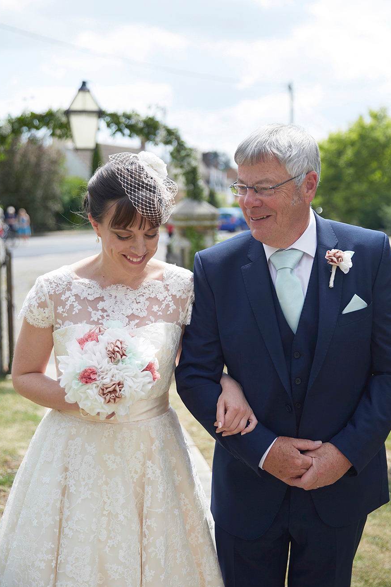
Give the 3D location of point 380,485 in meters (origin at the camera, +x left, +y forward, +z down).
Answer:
(-0.78, 2.24, 0.81)

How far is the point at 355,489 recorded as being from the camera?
216 centimetres

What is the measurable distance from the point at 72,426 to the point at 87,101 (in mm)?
5263

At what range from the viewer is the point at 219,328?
2.21 m

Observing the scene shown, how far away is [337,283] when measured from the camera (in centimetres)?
211

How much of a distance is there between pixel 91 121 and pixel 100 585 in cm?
565

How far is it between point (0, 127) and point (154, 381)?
6.58 metres

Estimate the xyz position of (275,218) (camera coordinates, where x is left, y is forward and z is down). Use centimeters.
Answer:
(-32, 211, -30)

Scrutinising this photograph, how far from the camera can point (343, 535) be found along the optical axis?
2.16 meters

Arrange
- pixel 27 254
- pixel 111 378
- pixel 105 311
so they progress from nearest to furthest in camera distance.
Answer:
1. pixel 111 378
2. pixel 105 311
3. pixel 27 254

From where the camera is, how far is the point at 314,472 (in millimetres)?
2025

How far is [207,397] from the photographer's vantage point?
2.13 meters

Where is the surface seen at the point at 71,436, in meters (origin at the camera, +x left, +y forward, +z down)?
(0.54, 2.28, 0.61)

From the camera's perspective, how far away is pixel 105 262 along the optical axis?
2.41 m

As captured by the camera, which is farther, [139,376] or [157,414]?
[157,414]

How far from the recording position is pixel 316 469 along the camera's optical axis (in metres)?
2.03

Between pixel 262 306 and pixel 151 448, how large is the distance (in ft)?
2.58

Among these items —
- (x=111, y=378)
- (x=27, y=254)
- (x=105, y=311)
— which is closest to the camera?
(x=111, y=378)

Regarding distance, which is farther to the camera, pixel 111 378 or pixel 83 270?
pixel 83 270

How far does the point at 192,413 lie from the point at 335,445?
0.59 metres

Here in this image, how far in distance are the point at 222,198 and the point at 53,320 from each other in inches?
2330

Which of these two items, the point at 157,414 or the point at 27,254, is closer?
the point at 157,414

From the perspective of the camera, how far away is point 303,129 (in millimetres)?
2138
